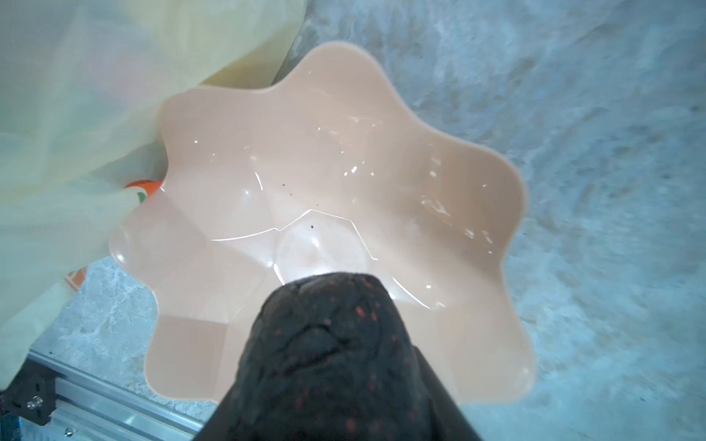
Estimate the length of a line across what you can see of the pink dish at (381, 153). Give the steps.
Actual size ≈ 23.6 cm
Opposite edges: (124, 220), (520, 223)
Size in the image = √((520 − 124)² + (223 − 220)²) = 396 px
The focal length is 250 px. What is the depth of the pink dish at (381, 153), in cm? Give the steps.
Distance = focal length × actual size / size in the image = 250 × 23.6 / 396 = 14.9 cm
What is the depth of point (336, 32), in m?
0.178
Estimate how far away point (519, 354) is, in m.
0.125
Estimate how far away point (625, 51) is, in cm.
15.2
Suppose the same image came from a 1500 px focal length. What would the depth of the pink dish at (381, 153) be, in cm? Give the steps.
Distance = focal length × actual size / size in the image = 1500 × 23.6 / 396 = 89.4 cm
